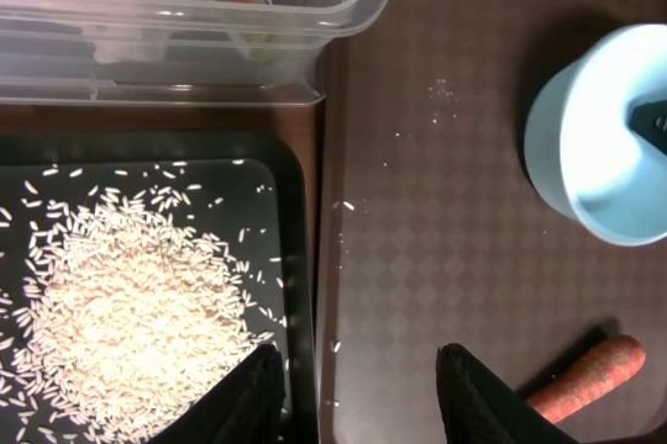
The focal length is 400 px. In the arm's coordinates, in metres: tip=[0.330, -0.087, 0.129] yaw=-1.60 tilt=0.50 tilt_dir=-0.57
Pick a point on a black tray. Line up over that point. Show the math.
Black tray: pixel (11, 158)
Spot straight below the gripper: (289, 275)
Error right in the picture ≈ -0.130 m
Error up in the picture ≈ 0.060 m
Picture right, in the arm's axes = (cos(yaw), sin(yaw)) = (cos(-1.60), sin(-1.60)) = (-0.029, -1.000)
Picture up, in the arm's axes = (-sin(yaw), cos(yaw)) = (1.000, -0.029)
Move = error right · picture right + error up · picture up = -0.130 · (-0.029, -1.000) + 0.060 · (1.000, -0.029) = (0.064, 0.128) m
Target = tip + move = (0.330, -0.087) + (0.064, 0.128) = (0.394, 0.041) m
Length of the move = √(0.064² + 0.128²) = 0.143 m
Lined up before moving (within 0.02 m)? 0.143 ≥ 0.02, so no
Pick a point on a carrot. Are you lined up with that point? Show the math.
Carrot: pixel (609, 364)
Spot straight below the gripper: (289, 275)
Error right in the picture ≈ 0.202 m
Error up in the picture ≈ -0.062 m
Picture right, in the arm's axes = (cos(yaw), sin(yaw)) = (cos(-1.60), sin(-1.60)) = (-0.029, -1.000)
Picture up, in the arm's axes = (-sin(yaw), cos(yaw)) = (1.000, -0.029)
Move = error right · picture right + error up · picture up = 0.202 · (-0.029, -1.000) + (-0.062) · (1.000, -0.029) = (-0.068, -0.200) m
Target = tip + move = (0.330, -0.087) + (-0.068, -0.200) = (0.262, -0.287) m
Length of the move = √((-0.068)² + (-0.200)²) = 0.211 m
Lined up (within 0.02 m)? 0.211 ≥ 0.02, so no
